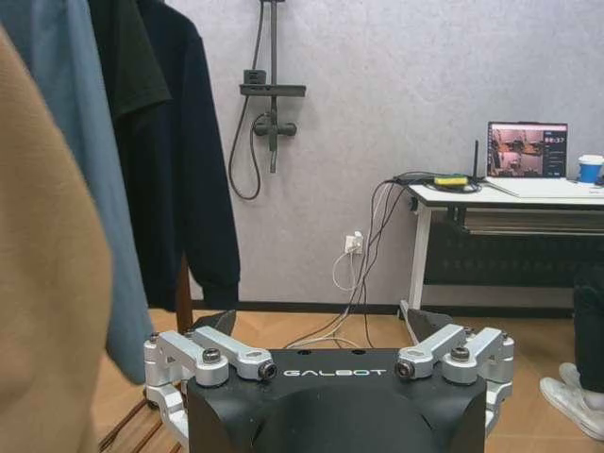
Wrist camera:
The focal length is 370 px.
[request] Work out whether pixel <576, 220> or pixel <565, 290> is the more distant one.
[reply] pixel <565, 290>
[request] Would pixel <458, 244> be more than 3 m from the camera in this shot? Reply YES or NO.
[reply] NO
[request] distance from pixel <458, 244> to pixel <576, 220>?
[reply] approx. 0.44 m
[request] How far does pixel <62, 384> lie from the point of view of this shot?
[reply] approx. 0.42 m
